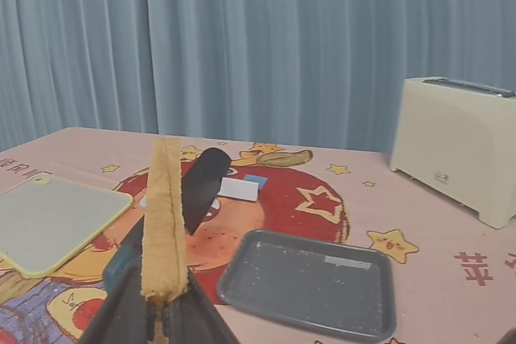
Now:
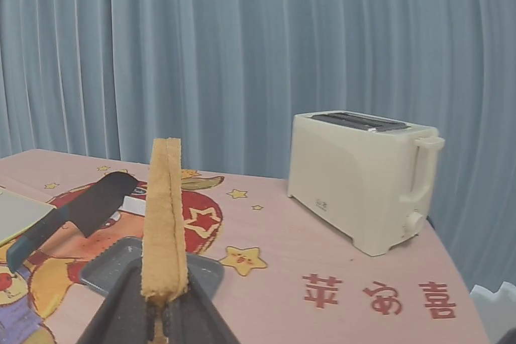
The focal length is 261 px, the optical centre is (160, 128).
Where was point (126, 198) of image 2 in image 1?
[224, 181]
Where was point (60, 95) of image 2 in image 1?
[88, 71]
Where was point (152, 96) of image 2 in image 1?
[194, 67]
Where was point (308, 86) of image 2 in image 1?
[364, 55]
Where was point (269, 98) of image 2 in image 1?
[326, 68]
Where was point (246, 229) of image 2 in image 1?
[372, 209]
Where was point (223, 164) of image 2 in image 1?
[274, 140]
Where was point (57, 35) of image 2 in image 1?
[83, 7]
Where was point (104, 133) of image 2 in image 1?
[140, 109]
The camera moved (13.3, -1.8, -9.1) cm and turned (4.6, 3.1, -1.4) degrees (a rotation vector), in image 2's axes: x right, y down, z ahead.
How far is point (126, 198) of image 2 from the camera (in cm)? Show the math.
In image 1: (224, 181)
Lens distortion: small
Corrected for the turn = (224, 181) rotated by (-4.6, -3.1, 1.4) degrees = (209, 204)
Disparity in x = 209 - 126 = 83 px
Pixels from centre = 209 - 160 = 49 px
Depth = (focal length * move right - pixels from centre * move ahead) / disparity = (261 * 13.3 - 49 * (-9.1)) / 83 = (3471.3 - (-445.9)) / 83 = 3917.2 / 83 = 47.2 cm
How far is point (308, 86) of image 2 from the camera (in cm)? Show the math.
In image 1: (364, 55)
Lens distortion: too large to triangulate
Depth by eye ≈ 89.5 cm
